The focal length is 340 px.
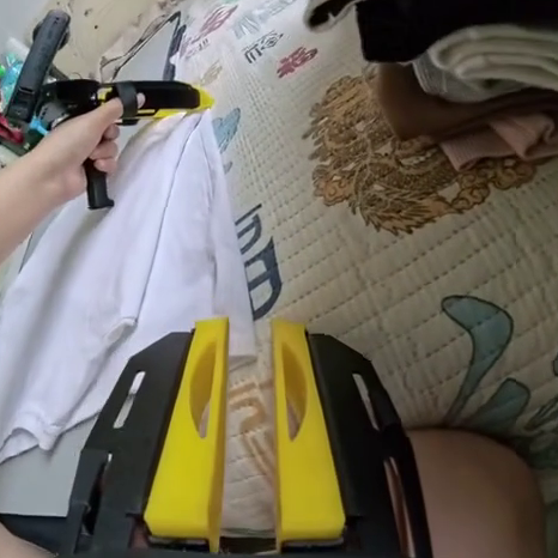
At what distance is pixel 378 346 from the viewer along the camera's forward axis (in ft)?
0.587

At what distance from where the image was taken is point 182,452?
6.7 cm

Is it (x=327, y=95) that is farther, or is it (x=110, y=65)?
(x=110, y=65)

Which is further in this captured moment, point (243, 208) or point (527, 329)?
point (243, 208)

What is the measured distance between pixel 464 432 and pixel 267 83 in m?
0.396

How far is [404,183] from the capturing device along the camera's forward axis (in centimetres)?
20.9

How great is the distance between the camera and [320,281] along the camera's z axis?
209mm

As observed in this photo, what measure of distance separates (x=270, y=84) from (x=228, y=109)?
63 millimetres

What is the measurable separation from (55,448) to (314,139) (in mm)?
386

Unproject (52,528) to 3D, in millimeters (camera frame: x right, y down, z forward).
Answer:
(-222, 240, 222)

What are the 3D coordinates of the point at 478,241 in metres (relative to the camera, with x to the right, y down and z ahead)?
(0.109, -0.023, 0.170)

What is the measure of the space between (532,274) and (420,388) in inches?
3.34

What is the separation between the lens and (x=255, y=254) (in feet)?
0.817

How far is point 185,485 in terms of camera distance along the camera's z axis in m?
0.059

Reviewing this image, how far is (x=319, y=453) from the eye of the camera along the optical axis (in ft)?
0.228

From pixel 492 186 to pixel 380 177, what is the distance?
7.3 cm

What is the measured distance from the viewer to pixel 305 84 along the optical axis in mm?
324

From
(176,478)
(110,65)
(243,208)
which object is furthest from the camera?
(110,65)

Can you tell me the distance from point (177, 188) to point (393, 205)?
0.251 meters

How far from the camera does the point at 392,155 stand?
0.225 m

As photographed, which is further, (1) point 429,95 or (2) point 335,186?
(2) point 335,186

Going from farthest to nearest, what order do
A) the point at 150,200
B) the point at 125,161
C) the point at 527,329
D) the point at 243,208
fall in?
the point at 125,161, the point at 150,200, the point at 243,208, the point at 527,329

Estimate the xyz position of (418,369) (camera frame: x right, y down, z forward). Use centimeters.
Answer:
(7.5, 4.6, 16.8)
